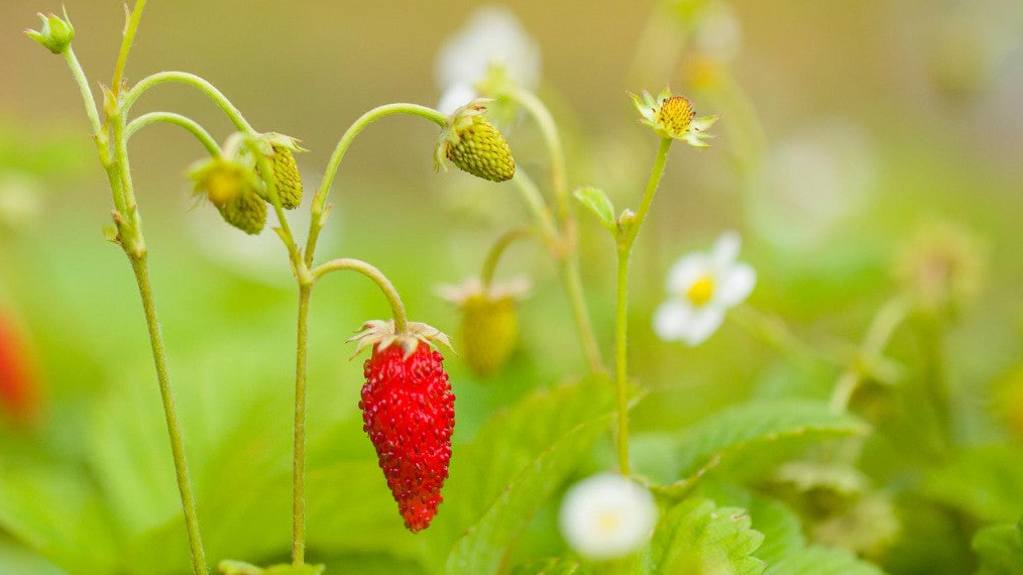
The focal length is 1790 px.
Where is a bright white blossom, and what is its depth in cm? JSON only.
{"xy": [703, 293], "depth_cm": 19.3}
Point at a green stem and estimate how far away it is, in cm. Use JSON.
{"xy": [177, 454], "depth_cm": 15.4}
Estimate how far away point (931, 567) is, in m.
0.20
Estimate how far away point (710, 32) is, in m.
0.24
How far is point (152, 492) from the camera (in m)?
0.20
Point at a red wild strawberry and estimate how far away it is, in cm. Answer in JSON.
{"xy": [409, 414], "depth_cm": 15.8}
